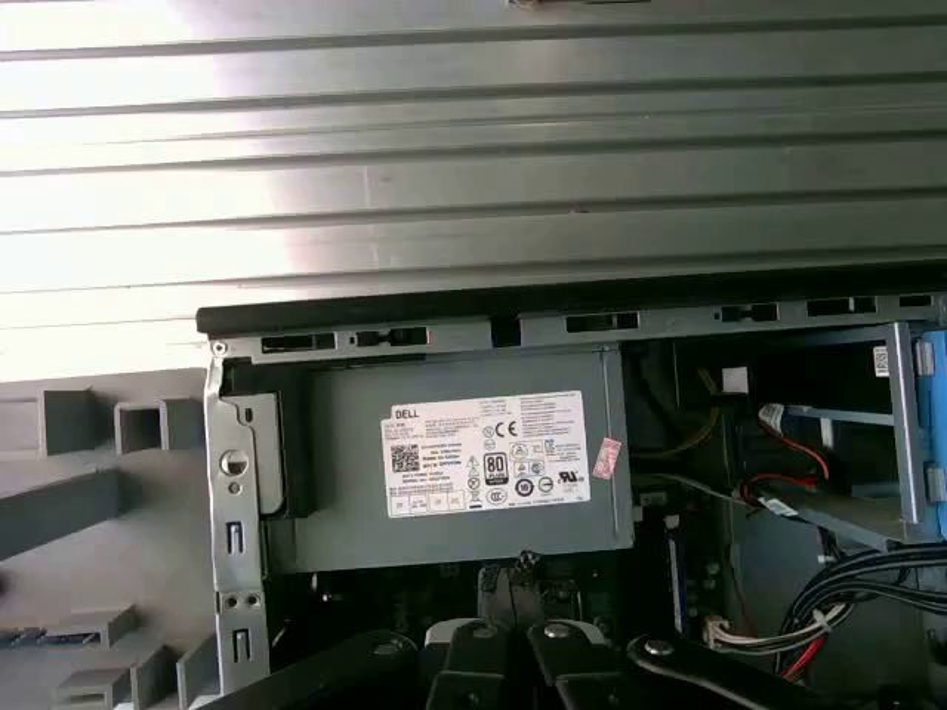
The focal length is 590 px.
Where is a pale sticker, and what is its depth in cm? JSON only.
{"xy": [491, 451], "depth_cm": 22.4}
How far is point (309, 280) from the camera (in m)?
0.381
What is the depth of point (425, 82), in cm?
38.4
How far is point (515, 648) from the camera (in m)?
0.117
